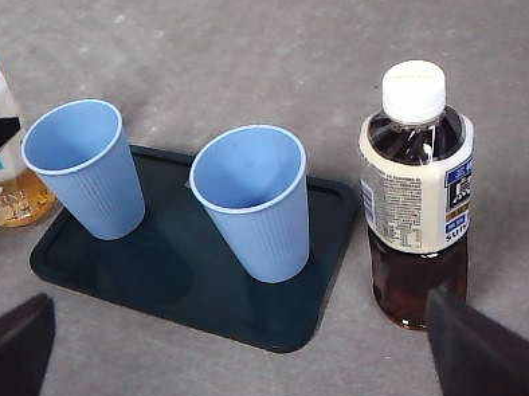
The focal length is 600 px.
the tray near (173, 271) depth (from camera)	499mm.
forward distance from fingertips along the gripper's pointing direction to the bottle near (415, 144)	191mm.
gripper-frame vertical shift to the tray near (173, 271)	190mm down.
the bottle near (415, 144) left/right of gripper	Right.
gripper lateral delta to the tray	55mm left.
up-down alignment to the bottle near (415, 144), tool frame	30mm down.
